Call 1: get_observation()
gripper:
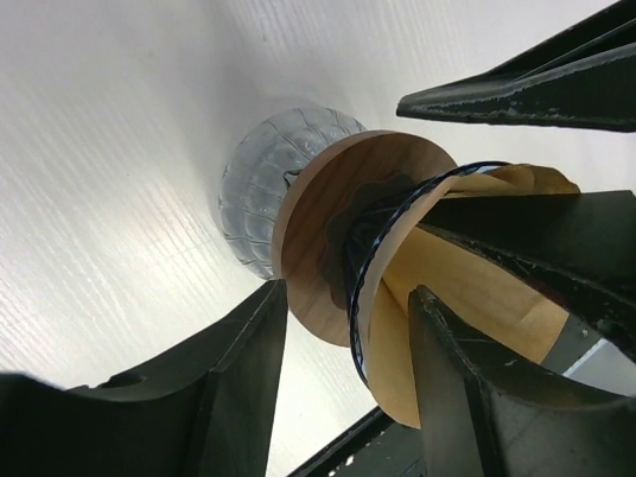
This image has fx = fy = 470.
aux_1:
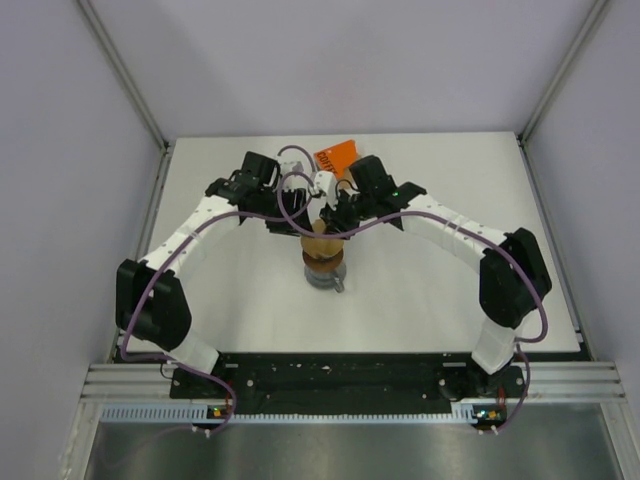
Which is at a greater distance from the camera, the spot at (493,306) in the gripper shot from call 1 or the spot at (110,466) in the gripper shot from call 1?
spot at (493,306) in the gripper shot from call 1
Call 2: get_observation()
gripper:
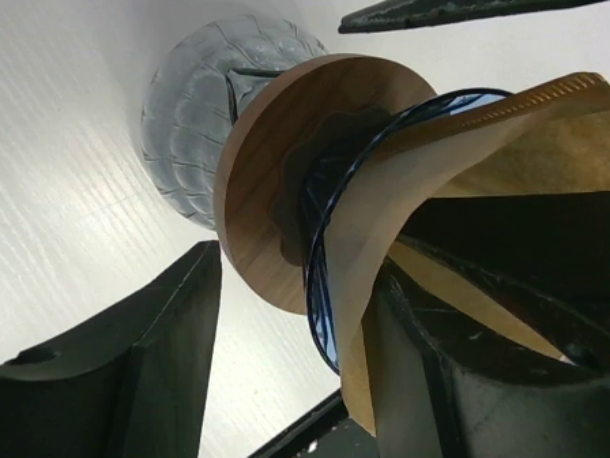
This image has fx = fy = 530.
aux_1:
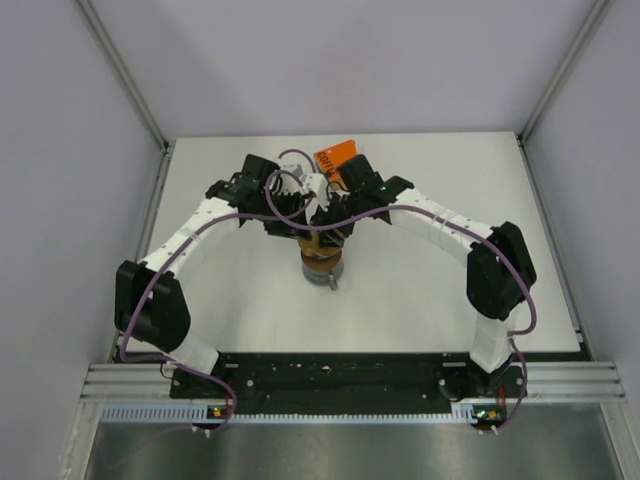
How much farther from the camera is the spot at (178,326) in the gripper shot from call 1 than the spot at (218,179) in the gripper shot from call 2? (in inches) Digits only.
4.3
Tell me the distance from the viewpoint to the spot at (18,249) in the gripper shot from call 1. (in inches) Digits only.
9.4
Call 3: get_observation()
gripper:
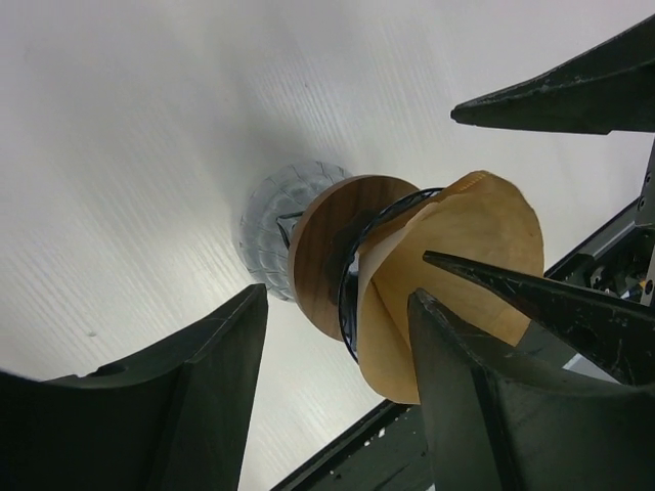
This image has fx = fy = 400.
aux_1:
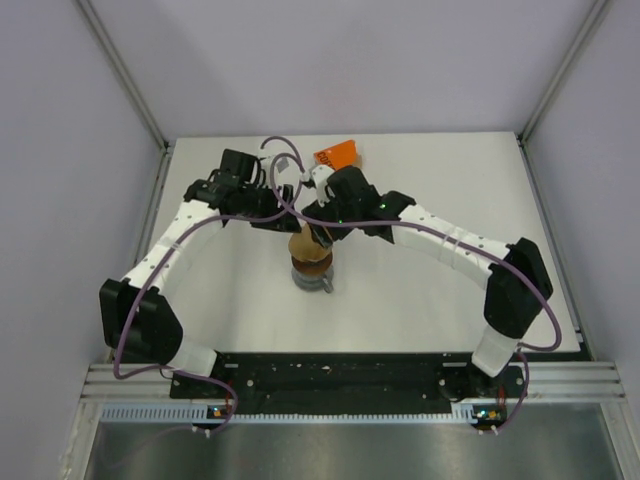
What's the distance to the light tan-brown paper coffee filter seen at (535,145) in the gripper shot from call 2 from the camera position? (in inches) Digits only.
6.2
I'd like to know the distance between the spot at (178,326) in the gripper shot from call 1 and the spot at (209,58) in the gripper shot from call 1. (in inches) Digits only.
6.2
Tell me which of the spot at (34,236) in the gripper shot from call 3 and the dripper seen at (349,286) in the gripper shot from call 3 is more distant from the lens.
spot at (34,236) in the gripper shot from call 3
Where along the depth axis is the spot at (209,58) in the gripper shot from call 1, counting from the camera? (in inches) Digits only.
9.8
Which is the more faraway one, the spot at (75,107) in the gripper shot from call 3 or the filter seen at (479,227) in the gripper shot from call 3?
spot at (75,107) in the gripper shot from call 3
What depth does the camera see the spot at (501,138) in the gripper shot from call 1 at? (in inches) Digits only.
14.1
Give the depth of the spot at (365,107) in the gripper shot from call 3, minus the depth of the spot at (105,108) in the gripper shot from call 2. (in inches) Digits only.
3.0
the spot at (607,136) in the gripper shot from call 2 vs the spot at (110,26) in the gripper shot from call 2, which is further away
spot at (110,26) in the gripper shot from call 2
